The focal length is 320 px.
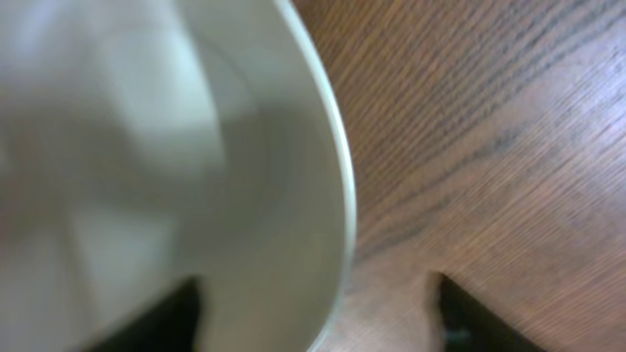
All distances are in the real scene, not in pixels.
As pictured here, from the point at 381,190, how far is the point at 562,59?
78mm

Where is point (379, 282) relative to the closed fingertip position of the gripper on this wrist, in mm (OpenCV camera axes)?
(34, 18, 60)

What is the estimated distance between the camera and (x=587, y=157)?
119 mm

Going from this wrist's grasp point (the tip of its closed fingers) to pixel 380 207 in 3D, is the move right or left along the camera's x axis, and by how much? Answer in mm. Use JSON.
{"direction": "right", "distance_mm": 31}

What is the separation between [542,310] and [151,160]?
0.634 feet

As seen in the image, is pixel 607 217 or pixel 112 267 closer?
pixel 607 217

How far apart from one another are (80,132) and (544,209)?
0.662 ft

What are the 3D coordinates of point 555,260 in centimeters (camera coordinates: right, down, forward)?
(10.7, 3.7, 13.7)

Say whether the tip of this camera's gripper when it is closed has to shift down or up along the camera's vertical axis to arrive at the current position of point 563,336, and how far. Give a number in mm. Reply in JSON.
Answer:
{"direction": "down", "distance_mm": 43}

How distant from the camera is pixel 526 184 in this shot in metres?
0.126

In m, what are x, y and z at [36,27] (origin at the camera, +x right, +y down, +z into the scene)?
(-0.109, -0.058, 0.125)

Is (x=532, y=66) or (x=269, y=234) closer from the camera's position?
(x=532, y=66)

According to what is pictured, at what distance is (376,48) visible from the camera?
4.55 inches

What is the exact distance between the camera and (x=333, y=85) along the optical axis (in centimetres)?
12.3

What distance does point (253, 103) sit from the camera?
0.412ft

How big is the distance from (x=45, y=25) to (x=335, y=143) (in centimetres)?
12.3

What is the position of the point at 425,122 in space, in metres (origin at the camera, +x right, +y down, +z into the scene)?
(0.045, -0.020, 0.123)

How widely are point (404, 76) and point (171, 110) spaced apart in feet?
0.309

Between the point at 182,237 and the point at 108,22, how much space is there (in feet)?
0.318

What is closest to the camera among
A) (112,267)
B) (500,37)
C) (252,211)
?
(500,37)

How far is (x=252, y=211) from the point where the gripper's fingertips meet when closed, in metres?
0.059

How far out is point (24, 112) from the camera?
0.139 metres

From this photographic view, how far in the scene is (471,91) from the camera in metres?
0.116

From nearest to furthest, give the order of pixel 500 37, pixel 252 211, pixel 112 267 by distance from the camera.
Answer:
1. pixel 500 37
2. pixel 252 211
3. pixel 112 267

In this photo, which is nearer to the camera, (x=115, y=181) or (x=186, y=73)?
(x=186, y=73)

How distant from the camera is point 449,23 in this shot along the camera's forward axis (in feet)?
0.358

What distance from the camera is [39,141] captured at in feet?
0.473
